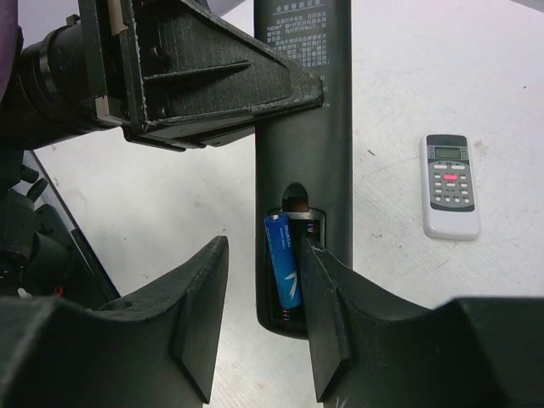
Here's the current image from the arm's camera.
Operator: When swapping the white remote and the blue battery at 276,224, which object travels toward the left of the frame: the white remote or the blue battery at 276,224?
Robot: the white remote
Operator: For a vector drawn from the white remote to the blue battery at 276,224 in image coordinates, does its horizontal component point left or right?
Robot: left
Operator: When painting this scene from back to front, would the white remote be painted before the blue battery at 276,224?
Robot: yes
